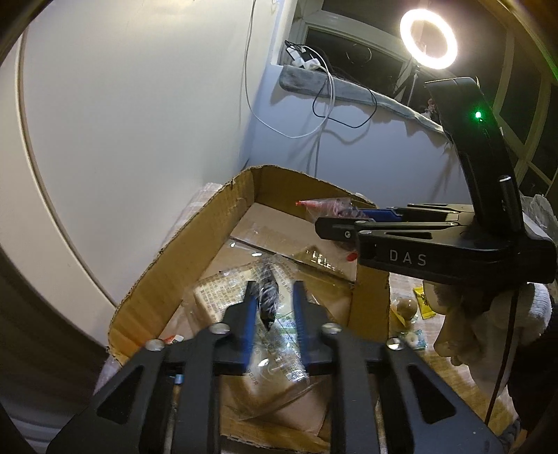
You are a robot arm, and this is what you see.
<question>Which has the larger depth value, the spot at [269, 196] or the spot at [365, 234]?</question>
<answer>spot at [269, 196]</answer>
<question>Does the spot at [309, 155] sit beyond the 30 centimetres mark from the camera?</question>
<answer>yes</answer>
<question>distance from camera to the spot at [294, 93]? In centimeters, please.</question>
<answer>53.1</answer>
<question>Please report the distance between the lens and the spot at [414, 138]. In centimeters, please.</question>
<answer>54.5</answer>
